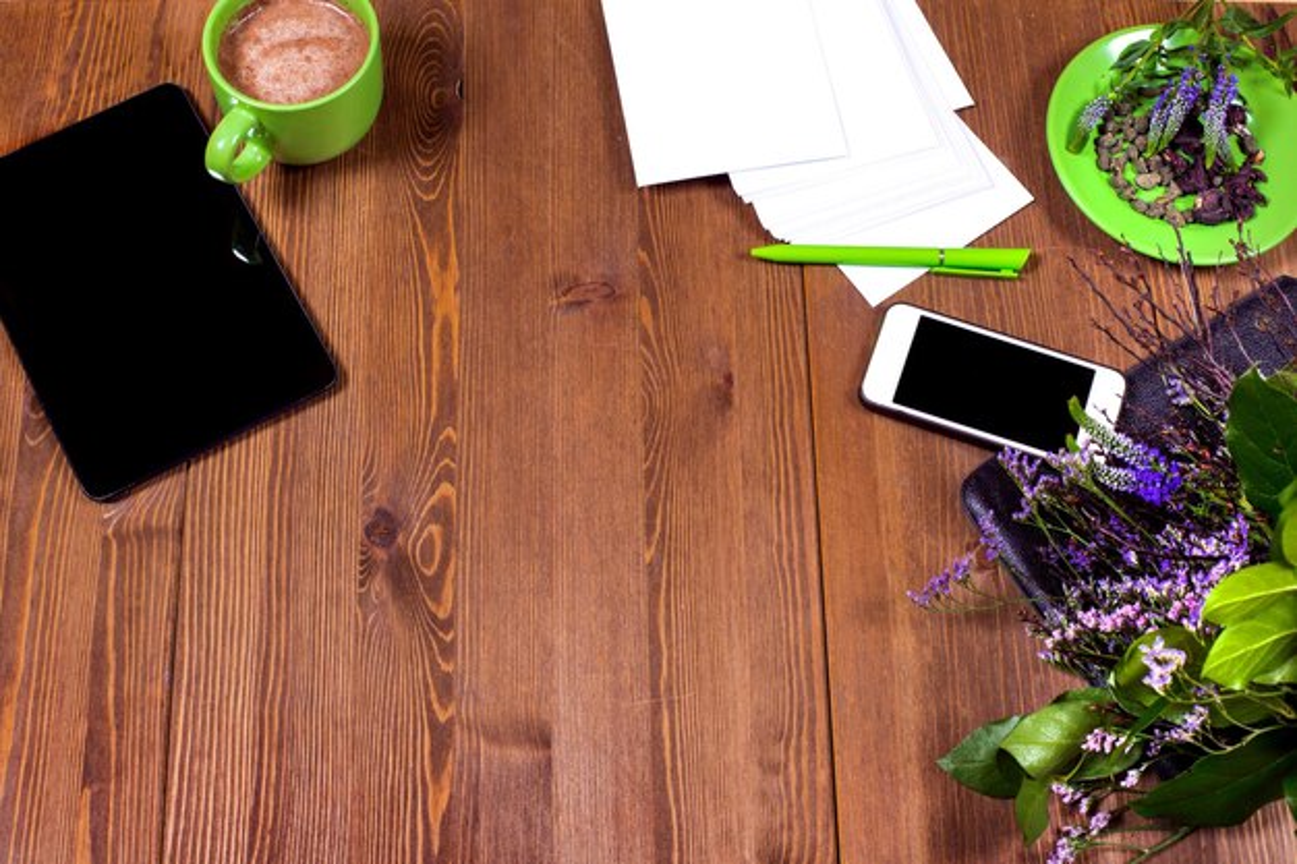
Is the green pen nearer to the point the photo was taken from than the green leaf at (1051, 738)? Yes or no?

no

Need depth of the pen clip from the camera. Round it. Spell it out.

forty-four inches

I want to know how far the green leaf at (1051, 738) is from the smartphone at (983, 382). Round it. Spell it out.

eight inches

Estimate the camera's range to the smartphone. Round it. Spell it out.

forty-three inches

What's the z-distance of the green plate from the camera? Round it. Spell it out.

forty-four inches

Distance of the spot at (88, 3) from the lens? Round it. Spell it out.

forty-five inches

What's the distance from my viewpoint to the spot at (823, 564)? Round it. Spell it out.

forty-three inches

